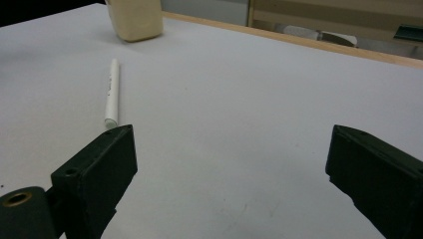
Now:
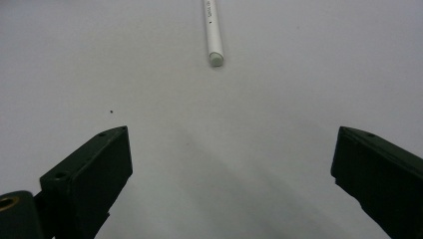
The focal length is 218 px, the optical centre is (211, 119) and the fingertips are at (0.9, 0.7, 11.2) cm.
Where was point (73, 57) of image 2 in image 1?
out of view
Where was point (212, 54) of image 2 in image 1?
[106, 120]
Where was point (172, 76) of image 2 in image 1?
[70, 144]
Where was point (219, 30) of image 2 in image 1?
[116, 100]
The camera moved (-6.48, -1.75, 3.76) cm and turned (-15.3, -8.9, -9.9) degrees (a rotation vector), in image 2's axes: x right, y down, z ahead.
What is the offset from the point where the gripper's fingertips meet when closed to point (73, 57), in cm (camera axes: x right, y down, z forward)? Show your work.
Match in image 1: out of view, so can't triangulate
Estimated depth ≈ 19.6 cm
Right of the camera ≈ -12.5 cm
Down from the camera ≈ -5.7 cm
From the fingertips = (right, down, depth) - fingertips = (-12.5, -5.7, 19.6) - (0.9, 0.7, 11.2) = (-13.4, -6.4, 8.4) cm
Between the fingers? no
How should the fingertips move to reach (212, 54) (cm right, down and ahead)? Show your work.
Match in image 1: (106, 120)
Lens distortion: small
Without the rotation = (106, 120) rotated by (15.3, 8.9, 9.9) degrees = (148, 47)
Parallax in x = 148 - 212 = -64 px
Pixels from centre = 148 - 211 = -63 px
Depth = (focal length * move right - pixels from centre * move ahead) / parallax = (218 * (-6.48) - (-63) * 3.76) / (-64) = (-1412.64 - (-236.88)) / (-64) = -1175.76 / (-64) = 18.4 cm
Right of the camera = (x - centre x) * depth / focal length = (212 - 211) * 18.4 / 218 = 0.1 cm
Down from the camera = (y - centre y) * depth / focal length = (54 - 119) * 18.4 / 218 = -5.5 cm
From the fingertips = (right, down, depth) - fingertips = (0.1, -5.5, 18.4) - (0.9, 0.7, 11.2) = (-0.8, -6.2, 7.2) cm
Between the fingers? no
